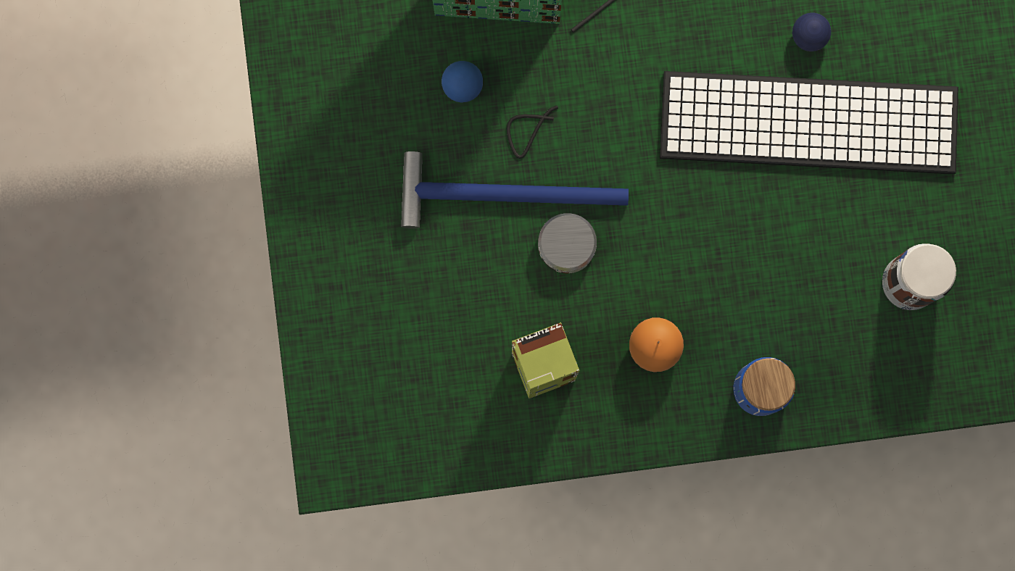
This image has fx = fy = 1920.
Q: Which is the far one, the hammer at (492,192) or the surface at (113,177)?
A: The surface at (113,177)
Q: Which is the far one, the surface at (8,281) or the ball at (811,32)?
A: The surface at (8,281)
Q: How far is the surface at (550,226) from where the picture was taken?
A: 2.79 m
